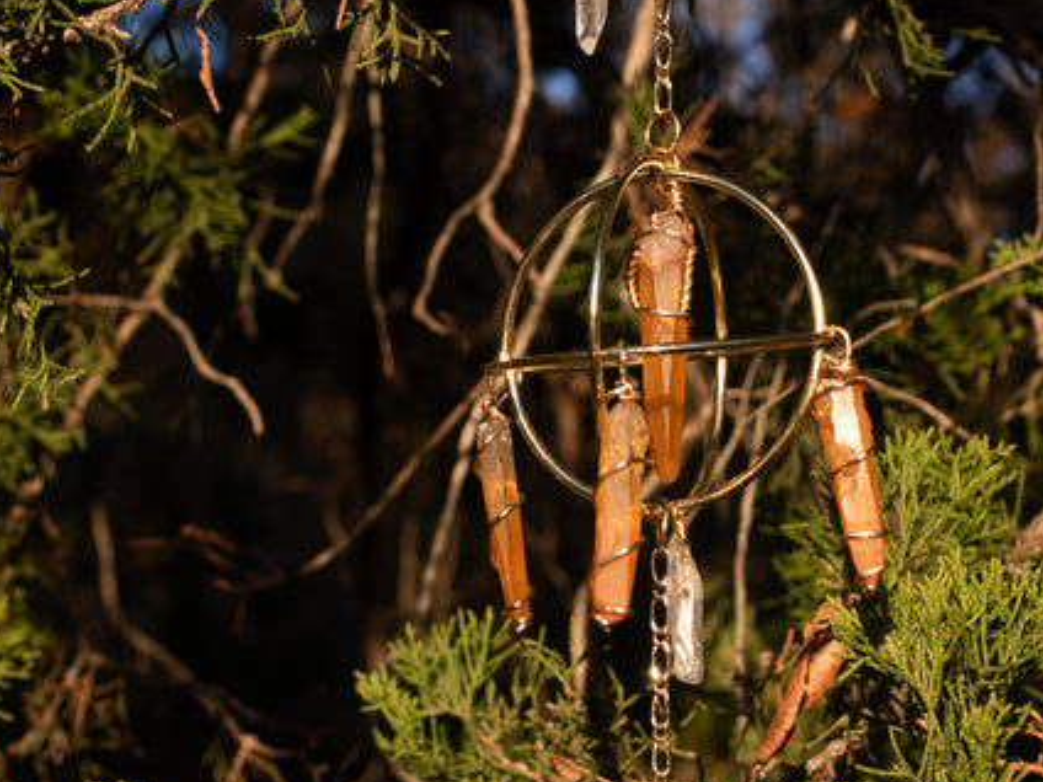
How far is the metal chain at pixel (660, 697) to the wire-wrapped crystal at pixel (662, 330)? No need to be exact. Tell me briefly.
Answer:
8 cm or so.
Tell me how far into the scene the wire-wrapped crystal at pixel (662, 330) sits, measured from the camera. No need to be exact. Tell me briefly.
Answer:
Looks like 40 cm.
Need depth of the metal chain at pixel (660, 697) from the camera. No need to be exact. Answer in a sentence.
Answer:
Its depth is about 43 cm.
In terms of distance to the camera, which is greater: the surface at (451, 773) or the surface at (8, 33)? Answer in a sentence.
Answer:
I'd go with the surface at (451, 773).
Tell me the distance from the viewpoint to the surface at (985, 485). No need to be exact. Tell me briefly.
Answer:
Depth: 48 cm.
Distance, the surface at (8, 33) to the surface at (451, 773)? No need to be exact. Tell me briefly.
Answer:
About 21 cm.
